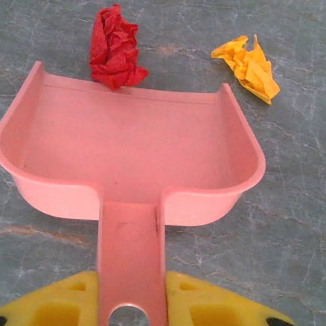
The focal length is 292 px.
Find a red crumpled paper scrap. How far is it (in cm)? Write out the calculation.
Pixel: (115, 48)
Edge pixels: (90, 52), (136, 42)
Span in the image = sqrt((136 - 90)^2 + (52 - 42)^2) = 47 px
Actual span: about 3.4 cm
Depth = focal length * actual span / span in the image = 292 * 3.4 / 47 = 21.1 cm
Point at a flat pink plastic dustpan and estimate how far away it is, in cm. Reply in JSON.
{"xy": [125, 141], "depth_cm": 18.9}
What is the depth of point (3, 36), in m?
0.23
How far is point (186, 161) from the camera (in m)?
0.18
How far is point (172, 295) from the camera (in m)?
0.07
